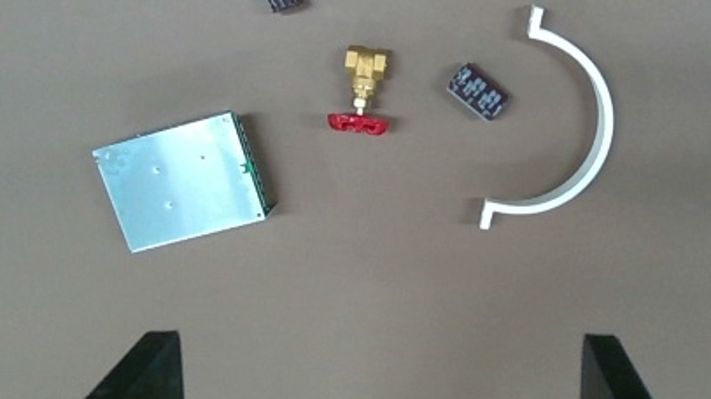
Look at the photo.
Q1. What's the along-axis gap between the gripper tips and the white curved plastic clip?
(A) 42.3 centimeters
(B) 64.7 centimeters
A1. A

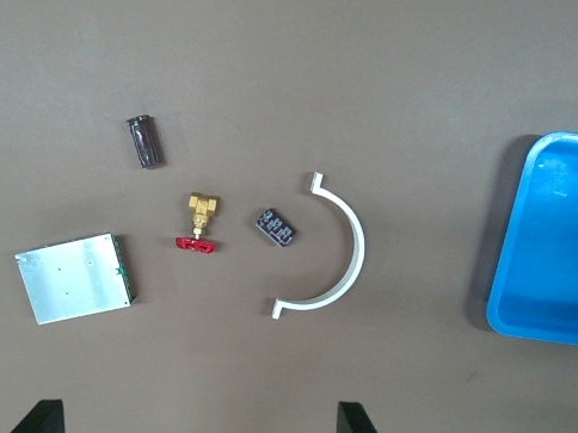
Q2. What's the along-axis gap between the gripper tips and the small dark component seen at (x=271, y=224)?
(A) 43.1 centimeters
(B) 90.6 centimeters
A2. A

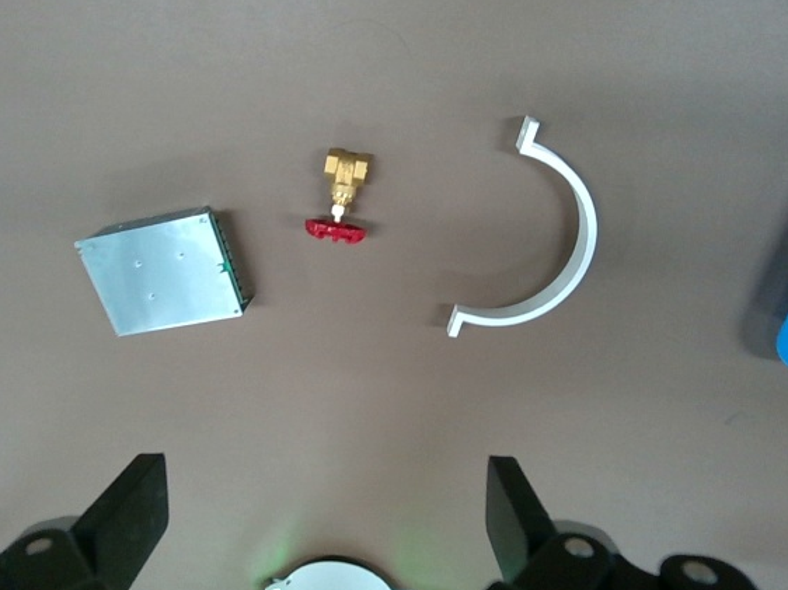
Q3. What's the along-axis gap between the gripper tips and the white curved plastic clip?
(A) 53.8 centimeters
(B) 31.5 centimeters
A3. B

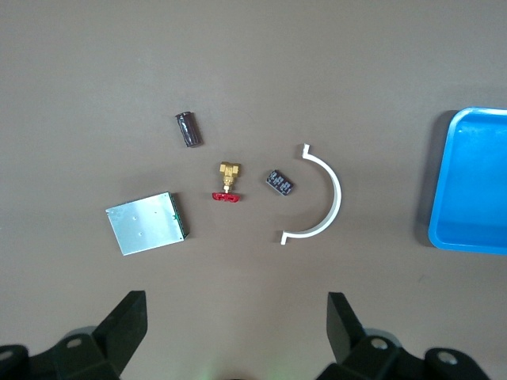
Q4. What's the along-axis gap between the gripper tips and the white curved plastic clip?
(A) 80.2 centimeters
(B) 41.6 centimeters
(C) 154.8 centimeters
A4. B

